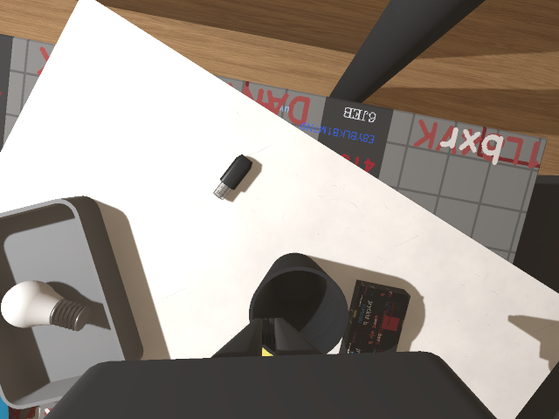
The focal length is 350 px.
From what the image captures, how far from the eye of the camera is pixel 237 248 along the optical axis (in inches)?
14.25

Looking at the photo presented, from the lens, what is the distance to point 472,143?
34.9 centimetres

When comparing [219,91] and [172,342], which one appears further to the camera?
[172,342]

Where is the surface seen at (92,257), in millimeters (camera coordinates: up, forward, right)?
(-45, 325, -175)

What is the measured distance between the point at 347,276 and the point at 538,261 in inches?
22.31

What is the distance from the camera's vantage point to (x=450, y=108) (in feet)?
3.709

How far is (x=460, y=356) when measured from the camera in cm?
37.4

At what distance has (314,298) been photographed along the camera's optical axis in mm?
354

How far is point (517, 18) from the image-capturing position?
1097 mm

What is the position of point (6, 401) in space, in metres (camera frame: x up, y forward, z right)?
(-0.189, 0.343, -0.270)

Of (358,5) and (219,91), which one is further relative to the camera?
(358,5)

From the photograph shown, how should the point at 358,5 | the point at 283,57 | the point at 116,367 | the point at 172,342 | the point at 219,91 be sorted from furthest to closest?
the point at 283,57 → the point at 358,5 → the point at 172,342 → the point at 219,91 → the point at 116,367

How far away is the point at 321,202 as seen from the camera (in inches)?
14.00

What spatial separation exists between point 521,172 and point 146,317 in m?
0.417

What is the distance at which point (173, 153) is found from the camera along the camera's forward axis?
1.152 feet

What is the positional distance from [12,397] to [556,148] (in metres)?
1.474

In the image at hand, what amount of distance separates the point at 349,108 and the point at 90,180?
0.273 meters

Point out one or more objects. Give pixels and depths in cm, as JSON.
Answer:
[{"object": "plug", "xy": [233, 176], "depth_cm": 34.0}, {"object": "box", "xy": [375, 319], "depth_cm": 34.8}, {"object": "cup", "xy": [302, 301], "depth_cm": 36.2}, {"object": "bulb", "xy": [42, 307], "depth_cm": 33.0}, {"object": "tray", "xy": [68, 271], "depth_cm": 36.3}]
